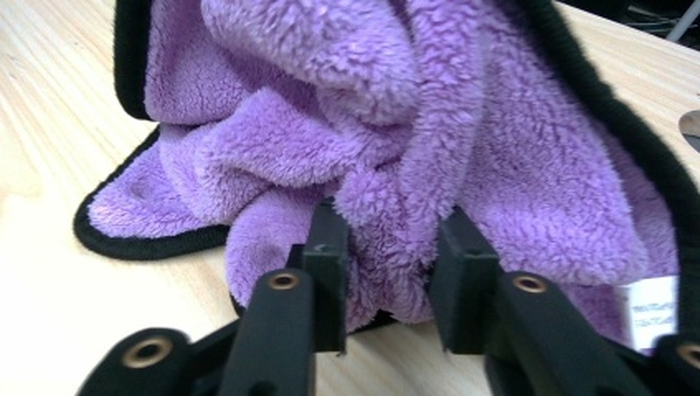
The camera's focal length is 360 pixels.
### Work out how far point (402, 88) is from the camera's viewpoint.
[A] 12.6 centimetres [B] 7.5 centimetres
B

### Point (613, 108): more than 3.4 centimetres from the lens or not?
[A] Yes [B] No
A

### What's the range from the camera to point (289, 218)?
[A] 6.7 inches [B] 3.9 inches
B

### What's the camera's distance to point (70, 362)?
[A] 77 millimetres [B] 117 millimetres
B

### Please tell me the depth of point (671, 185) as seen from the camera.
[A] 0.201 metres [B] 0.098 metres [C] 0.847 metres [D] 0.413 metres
B

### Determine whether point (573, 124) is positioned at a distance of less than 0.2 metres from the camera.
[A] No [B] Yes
B

